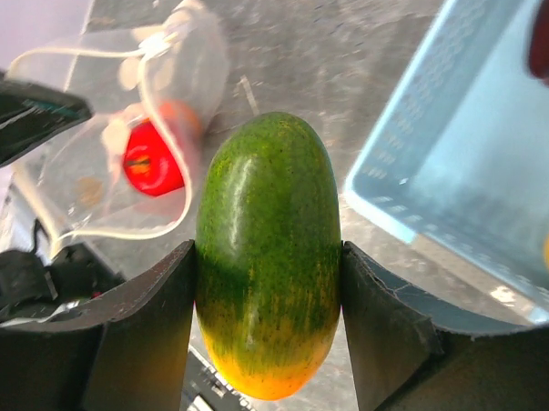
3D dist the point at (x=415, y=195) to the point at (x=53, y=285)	46.0 centimeters
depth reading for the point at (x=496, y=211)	29.2 centimeters
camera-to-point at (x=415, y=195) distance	32.2 centimeters
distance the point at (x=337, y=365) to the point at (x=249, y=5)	41.5 centimeters
